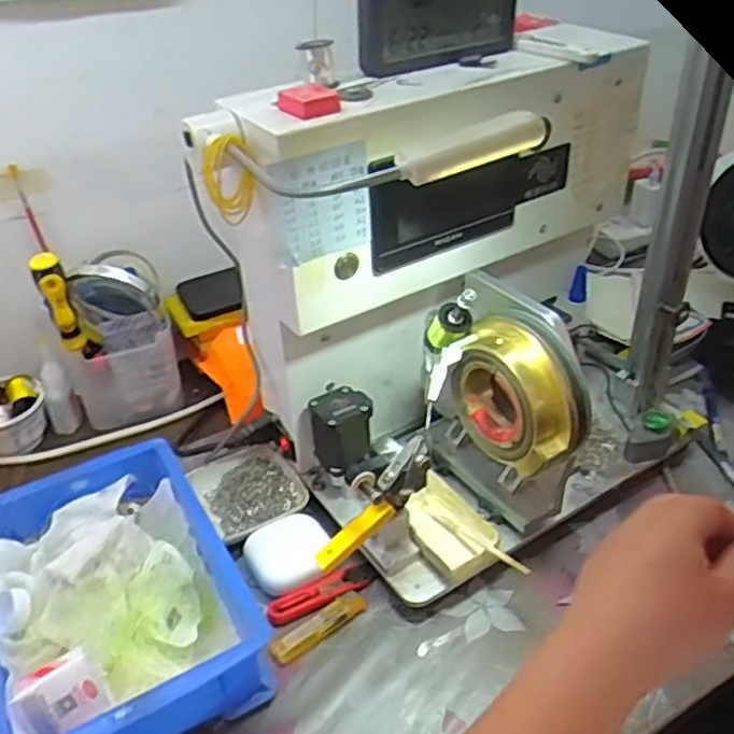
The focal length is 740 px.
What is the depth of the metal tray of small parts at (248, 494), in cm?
66.2
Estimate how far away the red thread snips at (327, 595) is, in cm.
58.2
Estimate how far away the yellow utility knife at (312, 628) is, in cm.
55.8
